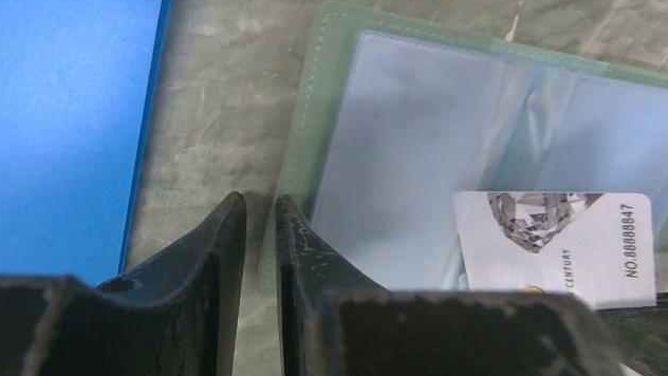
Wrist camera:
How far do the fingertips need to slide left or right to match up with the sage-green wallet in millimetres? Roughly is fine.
61 mm to the right.

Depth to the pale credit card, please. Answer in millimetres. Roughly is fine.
142 mm from the camera.

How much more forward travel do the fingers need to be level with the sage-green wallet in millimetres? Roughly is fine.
27 mm along the approach axis.

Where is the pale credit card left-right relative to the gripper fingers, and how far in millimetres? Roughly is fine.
Maybe 96 mm to the right.

